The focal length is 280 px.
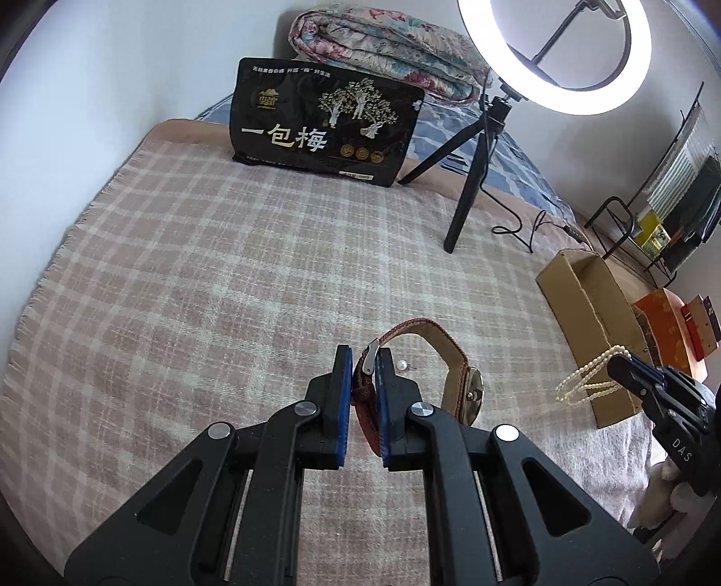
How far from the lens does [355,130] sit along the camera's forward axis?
1.015 feet

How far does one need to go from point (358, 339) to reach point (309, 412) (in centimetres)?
15.5

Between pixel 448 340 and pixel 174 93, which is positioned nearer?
pixel 448 340

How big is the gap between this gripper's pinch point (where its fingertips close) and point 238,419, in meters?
0.109

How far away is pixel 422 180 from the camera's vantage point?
413mm

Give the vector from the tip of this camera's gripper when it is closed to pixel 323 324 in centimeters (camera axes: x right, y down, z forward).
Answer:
(-3.1, -0.2, 9.7)

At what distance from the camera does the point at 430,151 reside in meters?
0.545

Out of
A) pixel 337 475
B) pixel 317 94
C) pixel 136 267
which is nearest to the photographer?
pixel 337 475

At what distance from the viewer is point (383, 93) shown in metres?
0.276

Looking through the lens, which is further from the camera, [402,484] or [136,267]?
[136,267]

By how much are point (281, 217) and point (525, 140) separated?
67.47 inches

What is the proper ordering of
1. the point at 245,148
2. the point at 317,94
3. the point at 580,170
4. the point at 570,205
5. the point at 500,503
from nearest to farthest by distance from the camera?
the point at 500,503 → the point at 317,94 → the point at 245,148 → the point at 580,170 → the point at 570,205

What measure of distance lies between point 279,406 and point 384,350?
0.364ft

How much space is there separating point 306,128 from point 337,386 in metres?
0.316

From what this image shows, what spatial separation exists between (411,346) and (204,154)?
0.365m

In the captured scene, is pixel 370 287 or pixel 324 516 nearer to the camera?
pixel 324 516

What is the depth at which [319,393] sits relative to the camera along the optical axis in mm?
86

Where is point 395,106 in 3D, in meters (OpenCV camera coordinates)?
(0.042, -0.219, 0.290)

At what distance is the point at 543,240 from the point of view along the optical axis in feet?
1.416

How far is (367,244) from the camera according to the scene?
29.5 cm

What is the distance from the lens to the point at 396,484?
0.164m

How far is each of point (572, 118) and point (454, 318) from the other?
1.809m

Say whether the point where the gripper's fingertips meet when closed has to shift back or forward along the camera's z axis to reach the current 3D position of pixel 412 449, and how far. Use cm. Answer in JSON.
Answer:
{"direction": "back", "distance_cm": 6.7}

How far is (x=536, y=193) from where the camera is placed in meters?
0.605

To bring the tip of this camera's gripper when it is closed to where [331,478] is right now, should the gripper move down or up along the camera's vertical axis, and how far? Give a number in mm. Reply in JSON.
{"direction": "down", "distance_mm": 101}

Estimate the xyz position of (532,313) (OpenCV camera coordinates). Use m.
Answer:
(0.220, 0.038, 0.308)

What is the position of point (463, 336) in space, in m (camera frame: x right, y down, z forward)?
(0.100, 0.051, 0.258)
